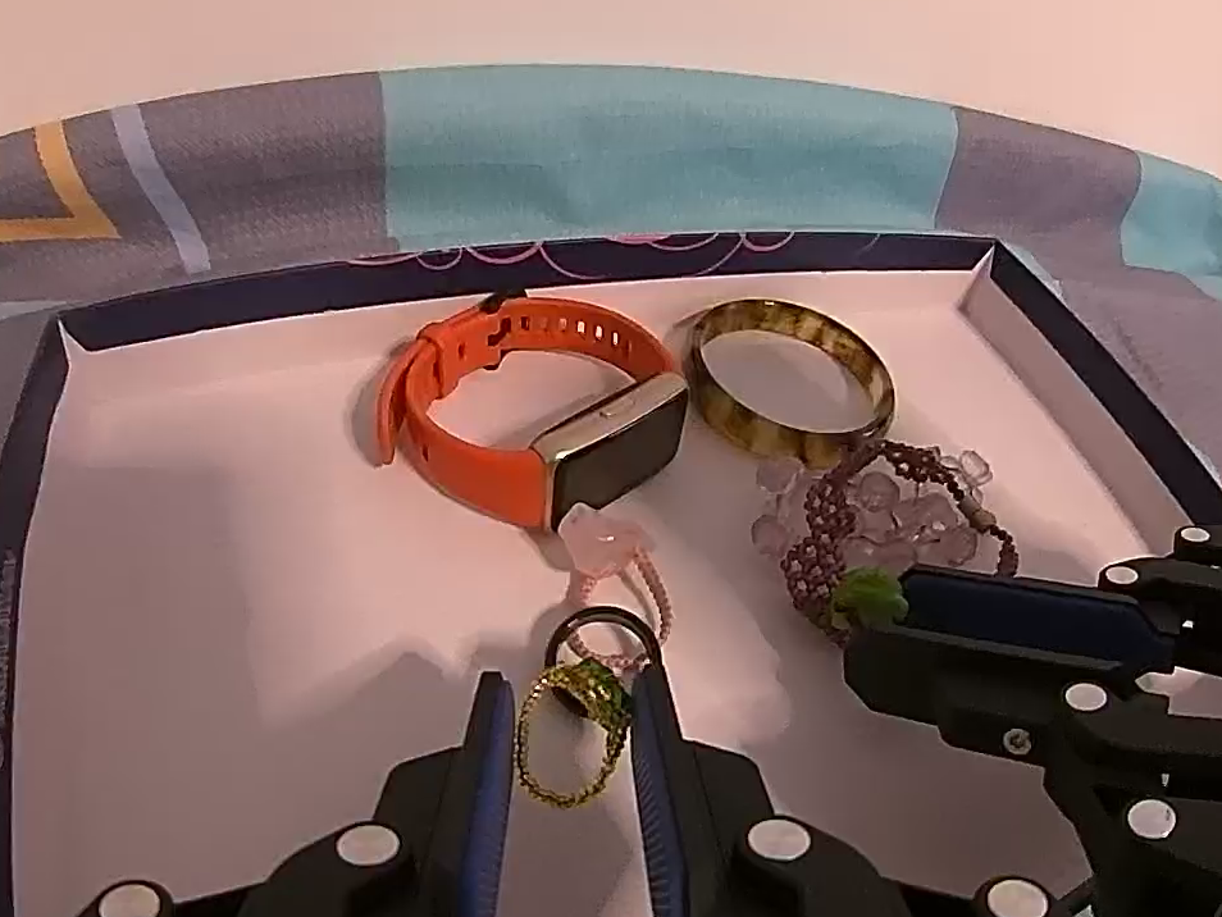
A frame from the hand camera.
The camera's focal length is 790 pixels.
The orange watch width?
Around 2.6 in, I'd say.

